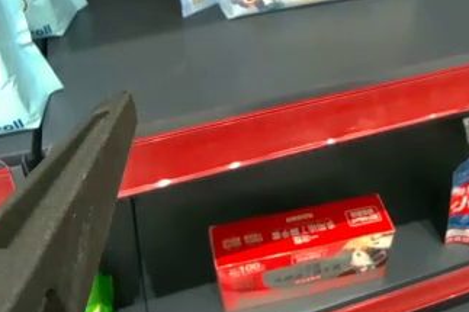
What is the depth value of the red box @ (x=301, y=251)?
614 millimetres
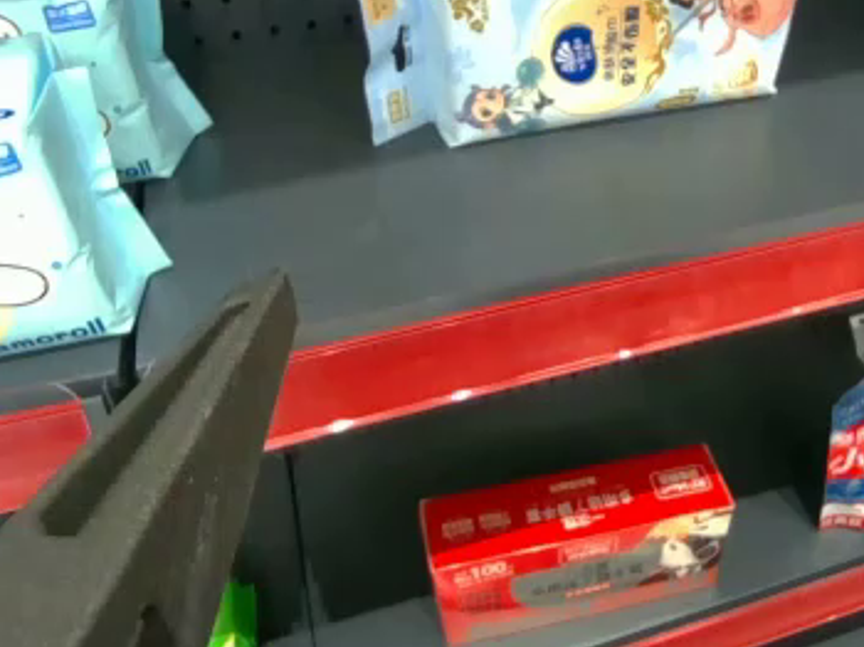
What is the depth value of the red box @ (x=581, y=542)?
617 millimetres
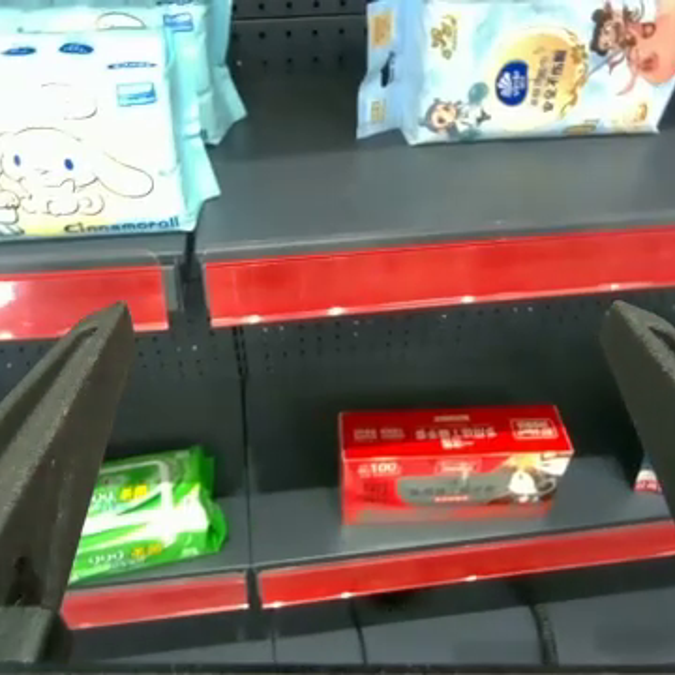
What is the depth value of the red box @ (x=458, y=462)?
638 millimetres
